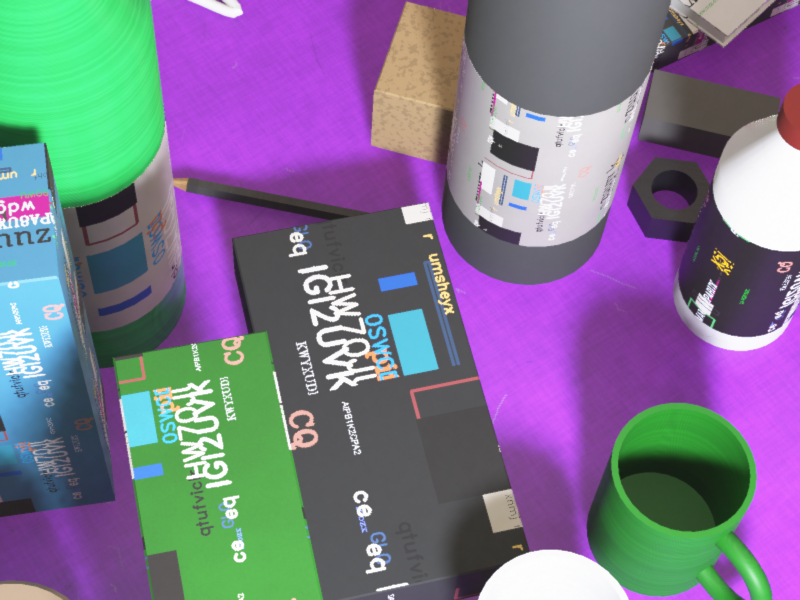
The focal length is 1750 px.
Where along the depth axis is the box at x=419, y=84, counting from the camera, in centimetres? Format: JSON
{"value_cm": 91.2}
Where along the depth axis is the block at x=699, y=113, counting from the camera, in centimetres? Format: JSON
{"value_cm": 94.8}
Where along the depth axis is the mug at x=679, y=492, counting from the camera, in centimetres? Format: JSON
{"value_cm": 86.2}
